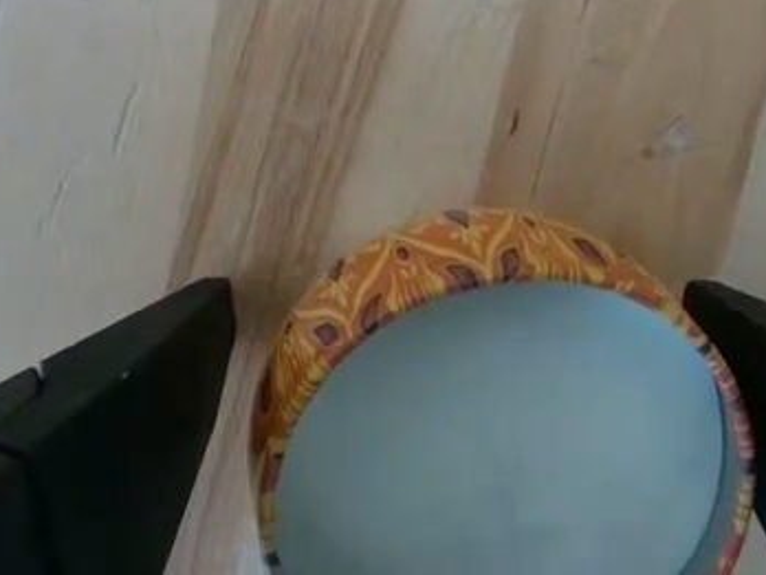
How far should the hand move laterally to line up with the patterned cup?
right: 4 mm
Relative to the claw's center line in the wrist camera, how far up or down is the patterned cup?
down: 8 mm
